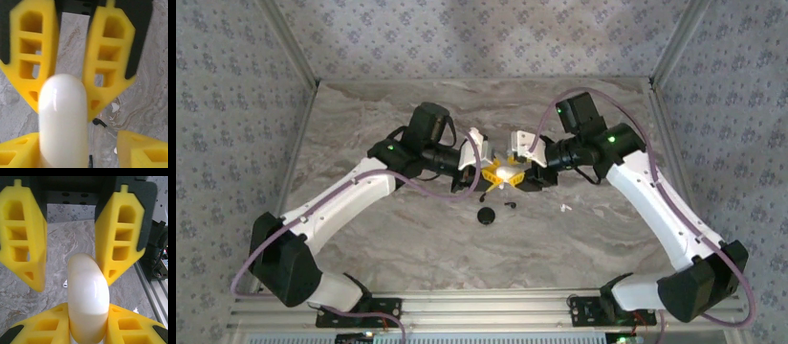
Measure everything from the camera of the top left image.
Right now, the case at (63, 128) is 2.5 centimetres from the gripper tips.
